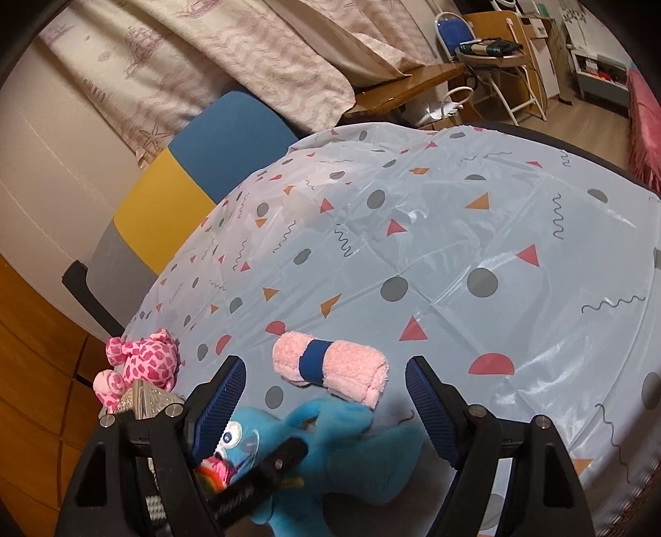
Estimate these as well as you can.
Operator: distance from camera to point (388, 369), in mm? Roughly is fine.
Robot: 214 mm
Operator: Farther one, point (476, 314) or point (277, 405)?
Robot: point (277, 405)
Operator: Judging from the image, how far is point (176, 314) from point (451, 169), in mm? Roughly is fine.
Robot: 665 mm
Operator: What is the direct line distance between point (314, 169) and point (388, 369), in mm? Roughly is fine.
Robot: 414 mm
Operator: How far from the camera would you say point (314, 169) is, in mm? Roughly is fine.
Robot: 474 mm
Operator: Check if point (176, 314) is closer to camera than point (451, 169). Yes or no?
Robot: no
Operator: What depth does the camera see point (152, 416) at, in mm? Roughly is fine.
Robot: 236 mm
Operator: Find the distance between point (277, 405) and point (476, 314). [mm] Roughly is fine.
Robot: 223 mm
